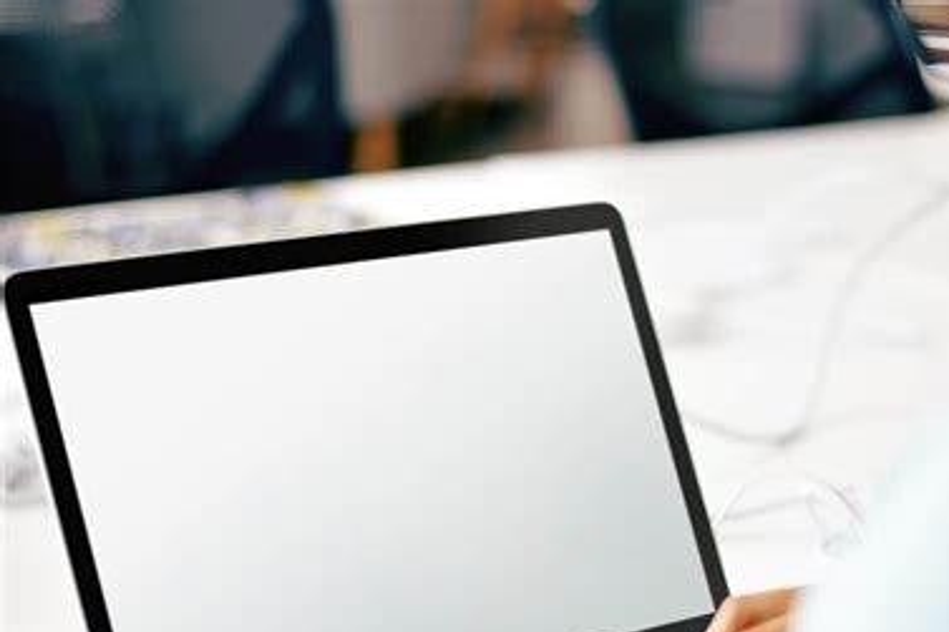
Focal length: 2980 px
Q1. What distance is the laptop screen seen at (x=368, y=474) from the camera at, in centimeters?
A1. 139.8 cm or so.

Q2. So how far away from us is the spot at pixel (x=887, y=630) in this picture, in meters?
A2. 0.894 m.

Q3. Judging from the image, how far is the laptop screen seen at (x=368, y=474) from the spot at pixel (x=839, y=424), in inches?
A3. It's about 20.0 in.

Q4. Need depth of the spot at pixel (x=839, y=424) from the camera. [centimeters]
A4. Looks like 183.6 cm.

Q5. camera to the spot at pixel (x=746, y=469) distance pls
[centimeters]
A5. 173.9 cm, roughly.

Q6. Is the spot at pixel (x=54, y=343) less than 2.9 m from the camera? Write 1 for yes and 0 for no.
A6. 1

